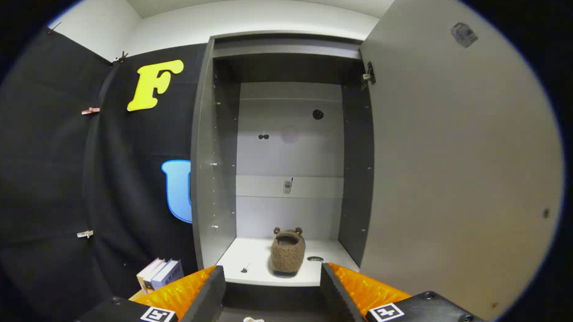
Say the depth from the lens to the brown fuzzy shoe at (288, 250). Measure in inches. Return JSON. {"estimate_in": 14.1}
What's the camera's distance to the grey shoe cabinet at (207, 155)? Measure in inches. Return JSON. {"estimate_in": 15.1}
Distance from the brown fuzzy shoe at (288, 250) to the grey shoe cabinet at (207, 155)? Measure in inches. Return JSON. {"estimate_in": 10.6}
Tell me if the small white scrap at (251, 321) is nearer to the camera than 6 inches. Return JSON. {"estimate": false}
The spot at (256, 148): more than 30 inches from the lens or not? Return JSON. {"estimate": false}
